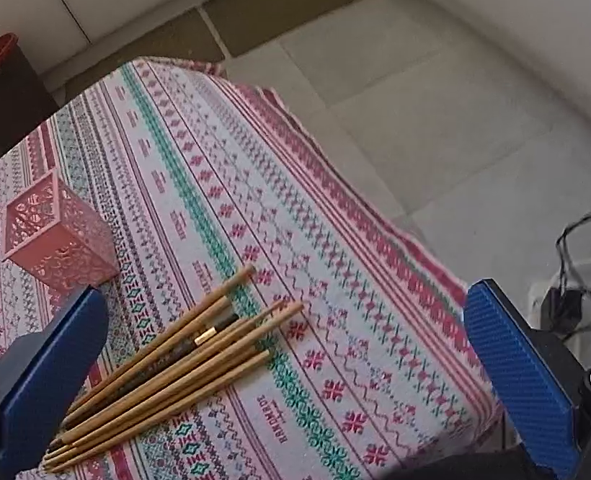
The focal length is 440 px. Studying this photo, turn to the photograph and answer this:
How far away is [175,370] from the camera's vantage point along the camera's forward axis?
13.50 inches

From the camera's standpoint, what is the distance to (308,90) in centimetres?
88.0

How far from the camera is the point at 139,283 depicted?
41.0 cm

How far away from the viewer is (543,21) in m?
0.554

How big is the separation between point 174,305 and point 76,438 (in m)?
0.159

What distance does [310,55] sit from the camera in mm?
939

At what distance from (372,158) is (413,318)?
18.51 inches

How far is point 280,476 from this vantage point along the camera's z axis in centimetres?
28.6

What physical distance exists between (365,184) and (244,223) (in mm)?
356

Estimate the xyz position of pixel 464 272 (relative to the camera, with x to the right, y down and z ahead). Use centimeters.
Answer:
(23.5, 5.1, 59.0)

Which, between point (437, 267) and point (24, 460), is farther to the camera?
point (437, 267)

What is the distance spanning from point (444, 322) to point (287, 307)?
0.120 m

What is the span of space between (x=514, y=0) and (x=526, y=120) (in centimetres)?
20.8

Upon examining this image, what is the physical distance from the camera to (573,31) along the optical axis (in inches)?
19.75

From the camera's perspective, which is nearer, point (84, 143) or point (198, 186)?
point (198, 186)

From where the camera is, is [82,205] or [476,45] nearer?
[82,205]

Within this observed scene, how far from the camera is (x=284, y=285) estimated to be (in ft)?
1.199

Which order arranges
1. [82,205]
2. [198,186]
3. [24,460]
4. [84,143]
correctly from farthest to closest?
[84,143] > [198,186] > [82,205] > [24,460]

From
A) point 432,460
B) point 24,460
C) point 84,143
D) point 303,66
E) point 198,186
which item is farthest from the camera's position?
point 303,66

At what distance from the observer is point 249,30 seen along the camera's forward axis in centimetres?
107.5

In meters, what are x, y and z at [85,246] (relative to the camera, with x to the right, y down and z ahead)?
(-0.192, 0.011, 0.378)

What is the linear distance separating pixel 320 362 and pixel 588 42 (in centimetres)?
56.1

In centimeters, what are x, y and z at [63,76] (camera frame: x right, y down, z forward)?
(-75.1, -50.0, 121.8)
